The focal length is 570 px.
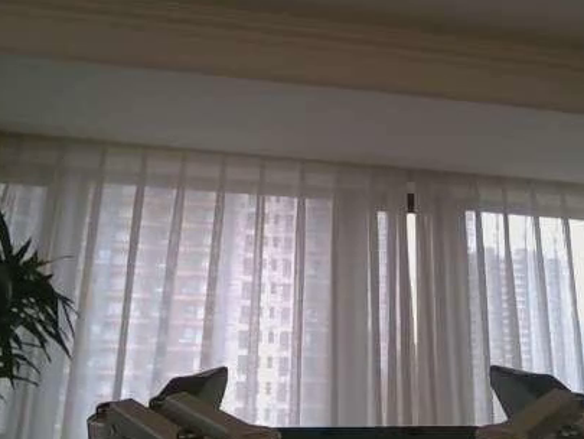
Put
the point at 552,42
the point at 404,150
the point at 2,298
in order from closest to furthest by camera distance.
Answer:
1. the point at 2,298
2. the point at 552,42
3. the point at 404,150

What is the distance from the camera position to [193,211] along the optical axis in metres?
2.766

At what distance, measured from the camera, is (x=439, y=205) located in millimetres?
2947

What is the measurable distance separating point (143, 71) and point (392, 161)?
1.241m

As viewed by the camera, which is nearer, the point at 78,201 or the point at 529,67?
the point at 529,67

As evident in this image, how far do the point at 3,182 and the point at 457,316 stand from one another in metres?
2.256

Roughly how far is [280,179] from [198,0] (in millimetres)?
1055

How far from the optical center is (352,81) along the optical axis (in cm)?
203.4

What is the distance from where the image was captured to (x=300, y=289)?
269.8cm

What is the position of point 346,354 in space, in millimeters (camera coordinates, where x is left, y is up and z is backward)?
(-259, -631, -2626)

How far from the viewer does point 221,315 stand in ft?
8.590

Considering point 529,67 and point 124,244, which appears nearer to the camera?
point 529,67

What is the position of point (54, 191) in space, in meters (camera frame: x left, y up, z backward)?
(1.111, 0.129, -2.756)

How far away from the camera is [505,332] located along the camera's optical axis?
2.765m

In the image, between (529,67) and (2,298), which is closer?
(2,298)

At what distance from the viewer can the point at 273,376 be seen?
255.3cm

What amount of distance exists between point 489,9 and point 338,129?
0.745 metres

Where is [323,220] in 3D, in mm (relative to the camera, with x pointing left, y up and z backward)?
(-162, -5, -2827)

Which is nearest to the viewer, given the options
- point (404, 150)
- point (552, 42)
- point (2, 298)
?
point (2, 298)

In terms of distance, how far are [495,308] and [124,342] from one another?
5.863 feet

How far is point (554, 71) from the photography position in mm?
2119

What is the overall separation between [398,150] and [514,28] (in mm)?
742

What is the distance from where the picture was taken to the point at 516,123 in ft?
7.312
